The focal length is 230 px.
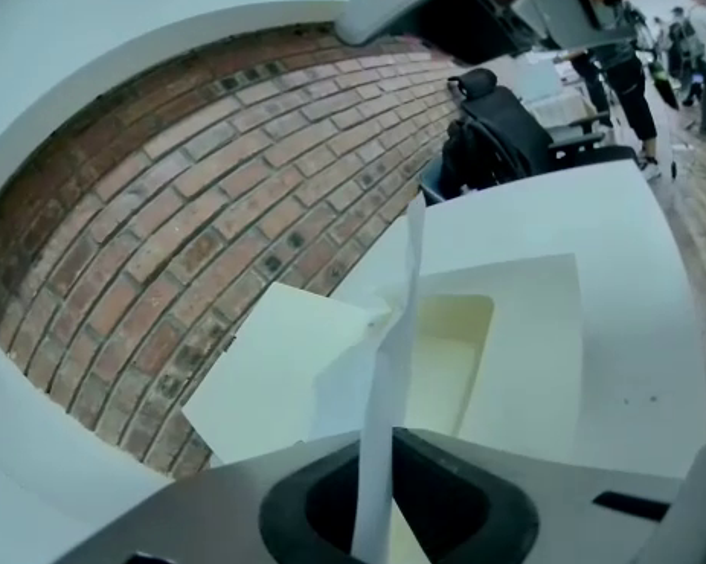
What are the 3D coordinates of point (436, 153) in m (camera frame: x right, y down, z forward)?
(0.326, -0.539, 0.864)

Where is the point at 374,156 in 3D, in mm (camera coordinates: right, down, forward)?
(58, -389, 680)

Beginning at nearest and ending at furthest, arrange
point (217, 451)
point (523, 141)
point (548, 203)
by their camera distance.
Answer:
1. point (217, 451)
2. point (548, 203)
3. point (523, 141)

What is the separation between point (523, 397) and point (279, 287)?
456mm

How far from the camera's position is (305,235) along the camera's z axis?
1.796ft

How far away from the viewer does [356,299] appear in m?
0.486

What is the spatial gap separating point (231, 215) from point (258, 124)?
24.0 cm

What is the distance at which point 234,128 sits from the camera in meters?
0.465

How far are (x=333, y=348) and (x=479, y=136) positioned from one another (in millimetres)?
676

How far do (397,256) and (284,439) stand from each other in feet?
1.354

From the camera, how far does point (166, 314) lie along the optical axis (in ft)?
1.244

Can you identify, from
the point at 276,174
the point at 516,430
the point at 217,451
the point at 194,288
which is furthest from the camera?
the point at 276,174

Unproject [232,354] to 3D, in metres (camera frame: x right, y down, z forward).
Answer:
(-0.232, 0.131, 0.404)

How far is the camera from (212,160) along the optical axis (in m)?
0.442

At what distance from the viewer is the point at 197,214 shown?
42.4 cm

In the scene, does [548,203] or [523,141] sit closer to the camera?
[548,203]

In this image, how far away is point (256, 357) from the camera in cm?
37.7

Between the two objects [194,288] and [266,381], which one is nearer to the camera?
[266,381]

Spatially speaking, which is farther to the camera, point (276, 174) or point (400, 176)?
point (400, 176)

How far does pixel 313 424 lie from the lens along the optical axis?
268mm

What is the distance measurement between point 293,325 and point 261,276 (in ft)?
0.506

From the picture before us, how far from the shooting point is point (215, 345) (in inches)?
16.57

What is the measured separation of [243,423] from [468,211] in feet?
1.880
